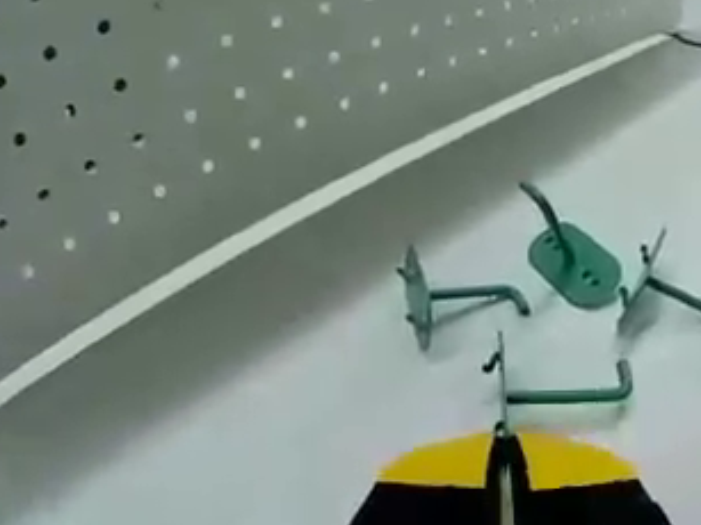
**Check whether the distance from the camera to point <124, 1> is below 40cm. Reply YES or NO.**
YES

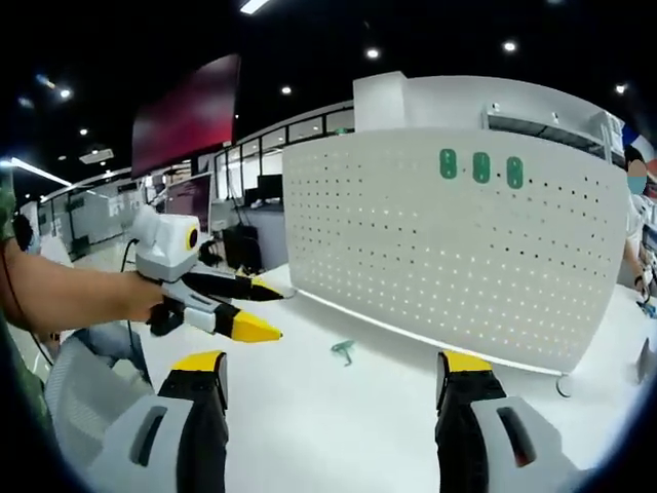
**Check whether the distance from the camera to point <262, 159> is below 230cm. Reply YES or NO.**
NO

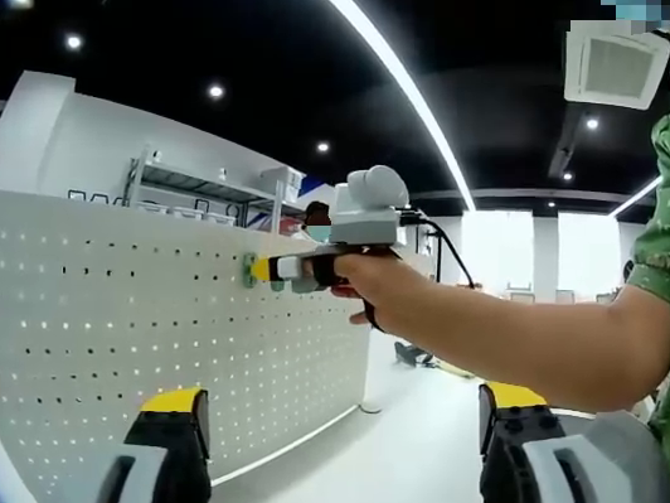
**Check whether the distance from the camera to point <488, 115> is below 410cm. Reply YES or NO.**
YES

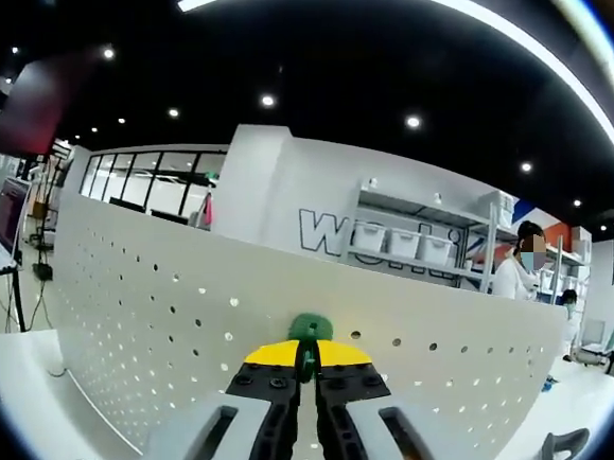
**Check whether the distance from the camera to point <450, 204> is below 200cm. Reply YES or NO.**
NO

